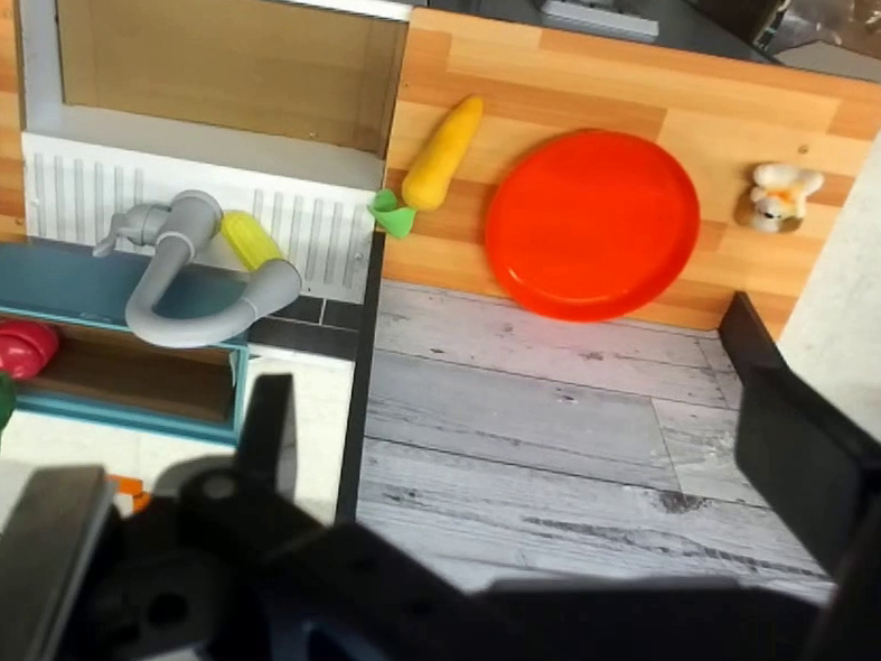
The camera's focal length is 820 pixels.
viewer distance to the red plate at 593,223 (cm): 71.7
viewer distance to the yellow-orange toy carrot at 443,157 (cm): 66.4
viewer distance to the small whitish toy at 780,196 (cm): 68.9
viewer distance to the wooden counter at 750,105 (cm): 66.5
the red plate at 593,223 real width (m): 0.180
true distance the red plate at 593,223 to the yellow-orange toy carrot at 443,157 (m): 0.152
